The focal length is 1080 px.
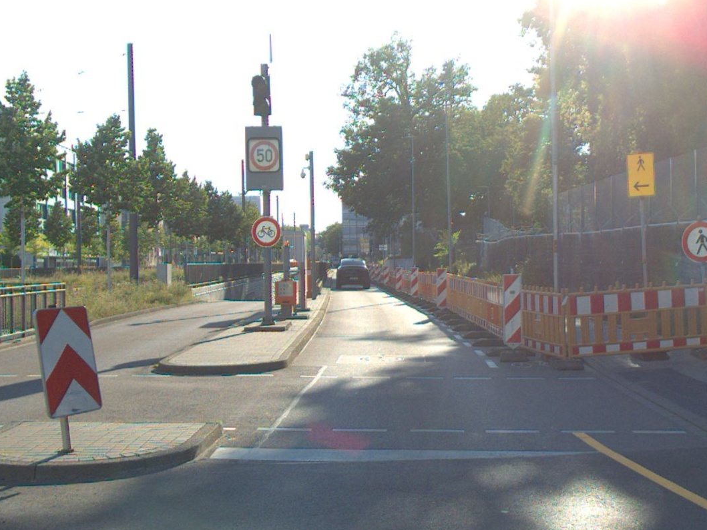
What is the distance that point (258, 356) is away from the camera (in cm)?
1609

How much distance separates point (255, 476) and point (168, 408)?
392 centimetres

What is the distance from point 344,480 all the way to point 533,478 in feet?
4.46

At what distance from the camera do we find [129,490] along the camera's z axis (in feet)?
24.4

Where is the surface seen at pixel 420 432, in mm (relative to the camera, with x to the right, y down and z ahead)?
(616, 1477, 9938)

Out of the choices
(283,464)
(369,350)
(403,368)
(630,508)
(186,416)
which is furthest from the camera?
(369,350)

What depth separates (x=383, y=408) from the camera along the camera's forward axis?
11.5 meters

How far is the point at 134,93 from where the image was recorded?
43.6 metres

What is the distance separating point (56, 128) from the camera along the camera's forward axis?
27124 millimetres

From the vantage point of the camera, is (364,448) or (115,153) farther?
(115,153)

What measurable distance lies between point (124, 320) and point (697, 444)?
2101cm

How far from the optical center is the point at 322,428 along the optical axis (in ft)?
32.9

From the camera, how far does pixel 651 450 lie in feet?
28.9

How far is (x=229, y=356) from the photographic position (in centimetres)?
1618

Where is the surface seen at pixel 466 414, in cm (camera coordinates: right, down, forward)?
(116, 146, 1101)

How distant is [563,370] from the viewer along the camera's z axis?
1534 centimetres

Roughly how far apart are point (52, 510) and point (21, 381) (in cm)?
782

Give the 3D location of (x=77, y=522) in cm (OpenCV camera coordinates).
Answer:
(-165, 147, 659)

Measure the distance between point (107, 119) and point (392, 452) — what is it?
99.3 ft

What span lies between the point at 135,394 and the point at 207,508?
5.80 m

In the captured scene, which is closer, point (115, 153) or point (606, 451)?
point (606, 451)

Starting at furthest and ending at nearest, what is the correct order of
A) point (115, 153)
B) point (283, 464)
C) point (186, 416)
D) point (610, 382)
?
point (115, 153) > point (610, 382) > point (186, 416) > point (283, 464)

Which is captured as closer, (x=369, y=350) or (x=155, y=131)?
(x=369, y=350)
